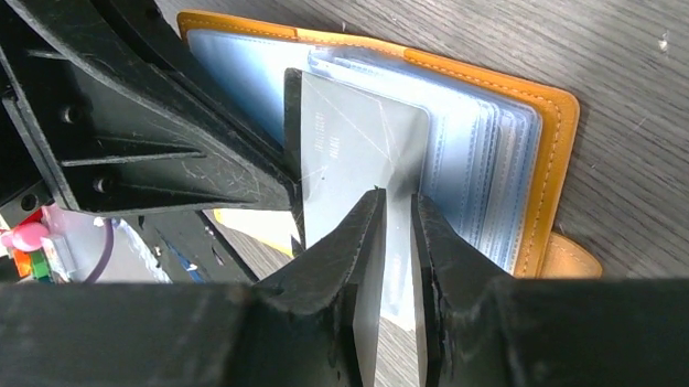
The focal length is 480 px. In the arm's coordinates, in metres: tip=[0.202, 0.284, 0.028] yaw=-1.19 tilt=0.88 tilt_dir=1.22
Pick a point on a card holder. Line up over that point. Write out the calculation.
Card holder: at (546, 255)
Spot straight below the gripper: (405, 197)
Error right in the image ≈ 0.043 m
Error up in the image ≈ -0.009 m
Image right, in the arm's axes = (cos(yaw), sin(yaw)) = (cos(-1.19), sin(-1.19)) = (0.372, -0.928)
Image up, in the arm's axes = (-sin(yaw), cos(yaw)) = (0.928, 0.372)
Move = error right × image right + error up × image up = 0.043 × (0.372, -0.928) + (-0.009) × (0.928, 0.372) = (0.008, -0.043) m
New position = tip + move = (0.202, 0.284) + (0.008, -0.043) = (0.210, 0.241) m
Distance to move = √(0.008² + (-0.043)²) = 0.044 m
Already lined up (within 0.02 m)? 0.044 ≥ 0.02, so no
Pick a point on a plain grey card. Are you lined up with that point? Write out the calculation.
Plain grey card: at (364, 130)
Spot straight below the gripper: (405, 197)
Error right in the image ≈ -0.016 m
Error up in the image ≈ 0.020 m
Image right, in the arm's axes = (cos(yaw), sin(yaw)) = (cos(-1.19), sin(-1.19)) = (0.372, -0.928)
Image up, in the arm's axes = (-sin(yaw), cos(yaw)) = (0.928, 0.372)
Move = error right × image right + error up × image up = -0.016 × (0.372, -0.928) + 0.020 × (0.928, 0.372) = (0.013, 0.022) m
New position = tip + move = (0.202, 0.284) + (0.013, 0.022) = (0.215, 0.306) m
Distance to move = √(0.013² + 0.022²) = 0.026 m
Lined up (within 0.02 m)? 0.026 ≥ 0.02, so no
